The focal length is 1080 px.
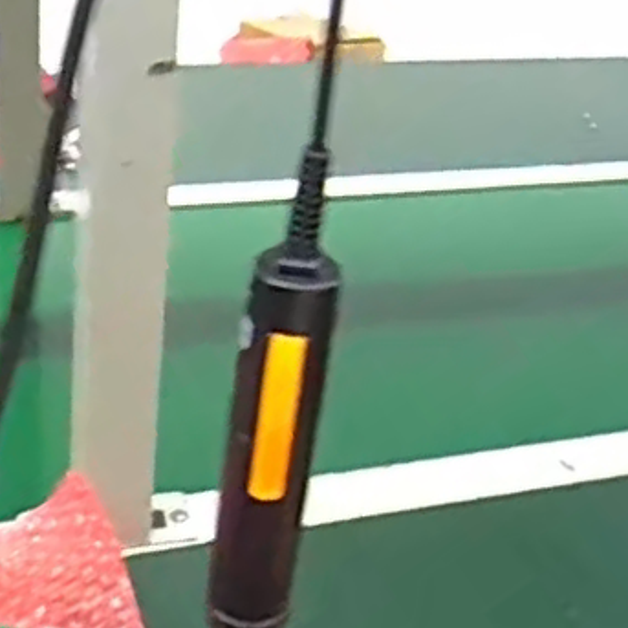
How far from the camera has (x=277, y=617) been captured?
0.432 metres

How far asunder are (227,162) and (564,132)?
624mm

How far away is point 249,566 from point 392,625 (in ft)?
0.612

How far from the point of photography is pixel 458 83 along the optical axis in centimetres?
175.4

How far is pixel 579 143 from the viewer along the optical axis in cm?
165.6

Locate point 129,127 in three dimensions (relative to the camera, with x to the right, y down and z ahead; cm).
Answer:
(-8.8, -8.8, 50.3)

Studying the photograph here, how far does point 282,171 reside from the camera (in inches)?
79.79

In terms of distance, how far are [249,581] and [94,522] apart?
0.592 ft

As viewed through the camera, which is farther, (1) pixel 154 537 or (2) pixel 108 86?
(1) pixel 154 537

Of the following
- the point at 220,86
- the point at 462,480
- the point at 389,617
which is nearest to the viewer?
the point at 389,617

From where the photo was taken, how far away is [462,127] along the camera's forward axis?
1.807 m

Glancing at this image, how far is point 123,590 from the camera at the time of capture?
560 millimetres

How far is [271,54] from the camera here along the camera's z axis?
2.413m

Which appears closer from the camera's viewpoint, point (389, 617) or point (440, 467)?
point (389, 617)

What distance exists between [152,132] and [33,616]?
0.257 metres

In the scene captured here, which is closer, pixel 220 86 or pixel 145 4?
pixel 145 4

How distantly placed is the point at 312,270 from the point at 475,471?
0.402 m

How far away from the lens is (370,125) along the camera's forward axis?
1.915m

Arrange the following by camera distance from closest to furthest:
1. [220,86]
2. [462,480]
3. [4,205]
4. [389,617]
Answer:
[389,617] → [462,480] → [4,205] → [220,86]

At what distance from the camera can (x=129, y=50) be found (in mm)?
482

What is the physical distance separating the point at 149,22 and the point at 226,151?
1501mm

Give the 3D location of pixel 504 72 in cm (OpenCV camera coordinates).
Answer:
(29.8, -37.8, 168.2)

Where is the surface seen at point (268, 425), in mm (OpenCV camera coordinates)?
(-16, 37, 372)
